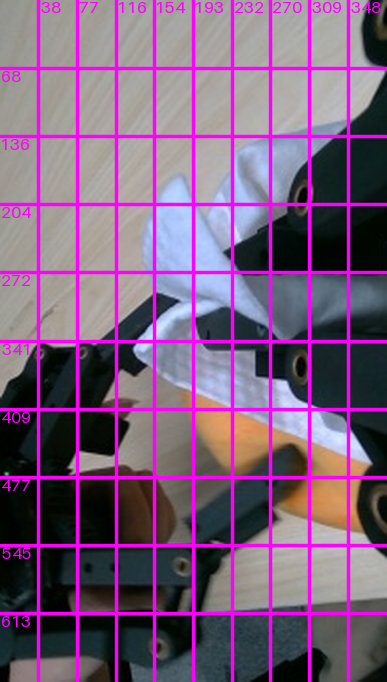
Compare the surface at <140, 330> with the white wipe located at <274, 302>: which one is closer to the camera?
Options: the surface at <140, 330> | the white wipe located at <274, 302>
the white wipe located at <274, 302>
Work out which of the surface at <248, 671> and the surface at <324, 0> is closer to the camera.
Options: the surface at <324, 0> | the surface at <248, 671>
the surface at <324, 0>
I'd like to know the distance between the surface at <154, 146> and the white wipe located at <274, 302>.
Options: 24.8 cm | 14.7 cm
24.8 cm
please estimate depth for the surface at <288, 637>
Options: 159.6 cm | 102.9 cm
102.9 cm
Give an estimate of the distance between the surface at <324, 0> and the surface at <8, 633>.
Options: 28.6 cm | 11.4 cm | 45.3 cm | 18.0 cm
28.6 cm
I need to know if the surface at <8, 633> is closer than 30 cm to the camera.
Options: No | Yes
Yes
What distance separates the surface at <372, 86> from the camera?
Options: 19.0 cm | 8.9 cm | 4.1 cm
19.0 cm
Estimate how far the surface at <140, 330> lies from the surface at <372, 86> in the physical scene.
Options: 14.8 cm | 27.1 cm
14.8 cm
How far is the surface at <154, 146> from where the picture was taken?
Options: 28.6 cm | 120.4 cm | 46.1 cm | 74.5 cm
28.6 cm
